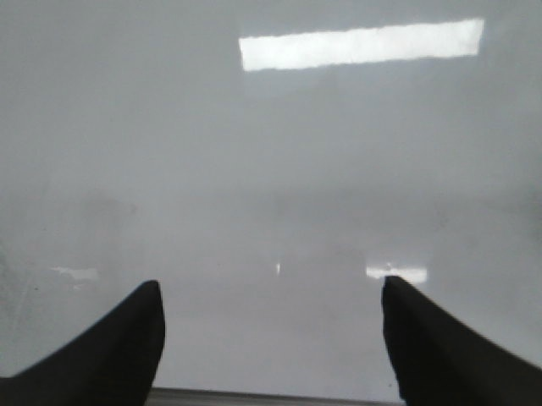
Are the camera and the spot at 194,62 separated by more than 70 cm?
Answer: No
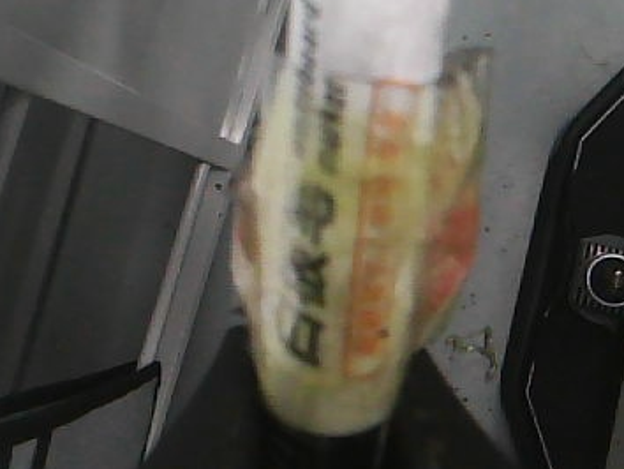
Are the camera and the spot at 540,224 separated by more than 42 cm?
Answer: Yes
